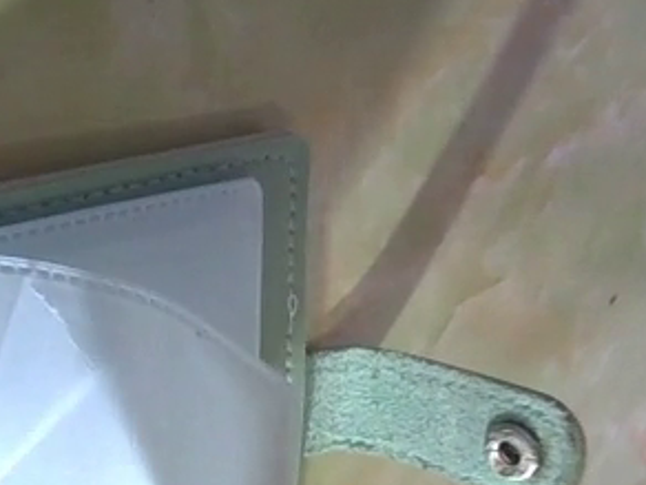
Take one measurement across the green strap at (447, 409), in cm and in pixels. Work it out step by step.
Actual span ≈ 2.0 cm
Endpoints: (431, 470), (460, 367)
Span in pixels = √((460 - 431)² + (470 - 367)²) = 107 px
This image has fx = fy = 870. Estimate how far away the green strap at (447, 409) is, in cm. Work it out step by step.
Distance from the camera = focal length · actual span / span in pixels = 870 · 2.0 / 107 = 16.3 cm
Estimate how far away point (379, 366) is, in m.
0.16
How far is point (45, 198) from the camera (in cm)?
10.9
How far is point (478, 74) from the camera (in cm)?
17.1
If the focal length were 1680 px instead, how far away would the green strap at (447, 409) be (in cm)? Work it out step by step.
Distance from the camera = focal length · actual span / span in pixels = 1680 · 2.0 / 107 = 31.4 cm
